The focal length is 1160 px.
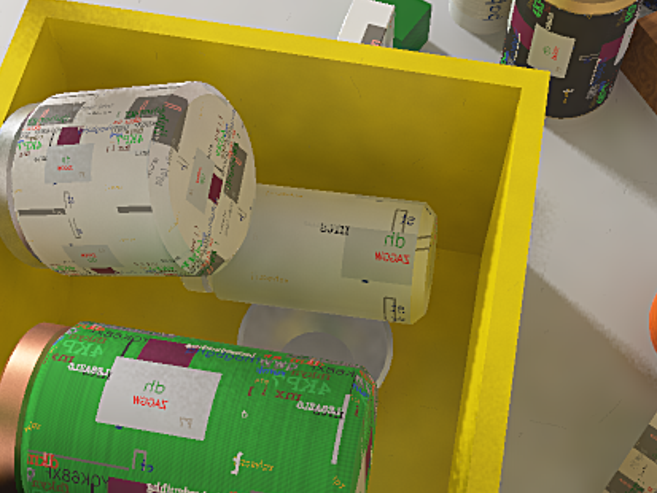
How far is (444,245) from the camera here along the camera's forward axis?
69.2 centimetres

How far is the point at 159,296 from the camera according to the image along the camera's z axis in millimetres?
682

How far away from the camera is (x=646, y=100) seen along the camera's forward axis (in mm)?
751

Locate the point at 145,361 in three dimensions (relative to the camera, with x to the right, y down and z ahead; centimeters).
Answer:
(-7.2, 4.6, 45.8)

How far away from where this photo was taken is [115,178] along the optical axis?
1.612 ft

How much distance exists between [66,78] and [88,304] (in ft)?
0.458

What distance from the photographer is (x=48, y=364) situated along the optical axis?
18.01 inches

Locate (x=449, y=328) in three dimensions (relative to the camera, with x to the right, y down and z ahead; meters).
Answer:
(0.069, 0.047, 0.672)

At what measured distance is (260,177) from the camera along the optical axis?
665 millimetres

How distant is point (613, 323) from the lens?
67.7 cm

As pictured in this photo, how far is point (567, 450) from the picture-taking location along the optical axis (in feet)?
2.100

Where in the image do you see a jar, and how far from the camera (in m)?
(331, 255), 0.583 m

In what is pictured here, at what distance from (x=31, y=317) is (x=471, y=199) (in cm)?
24.9
